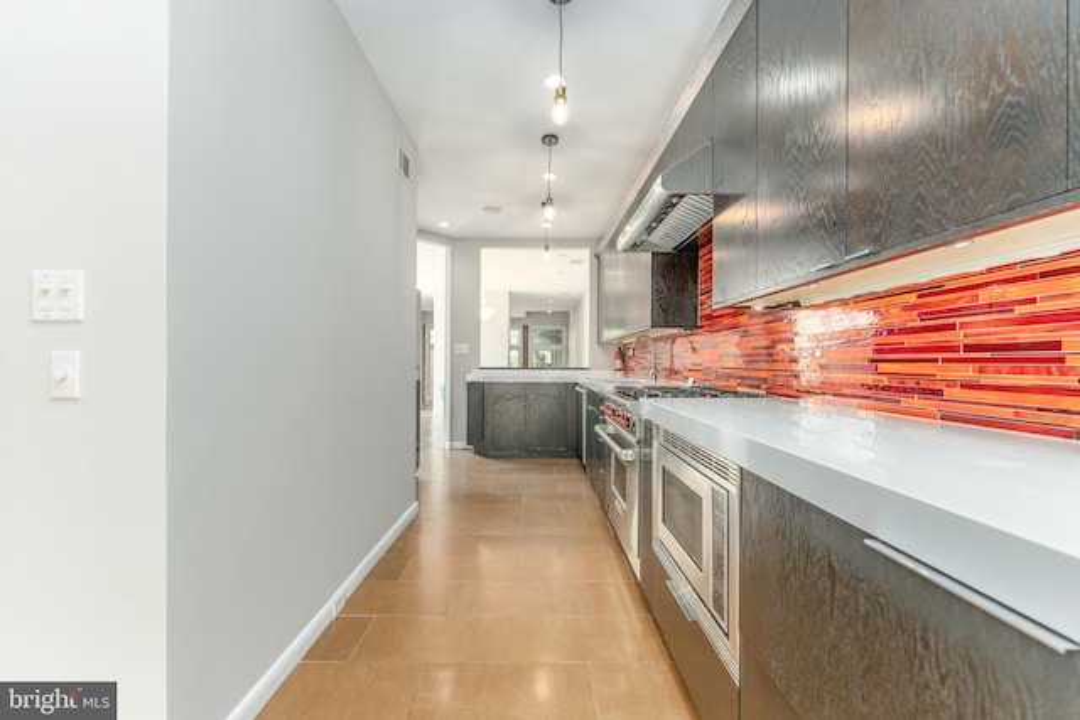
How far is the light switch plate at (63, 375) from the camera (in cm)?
121.3
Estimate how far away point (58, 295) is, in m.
1.213
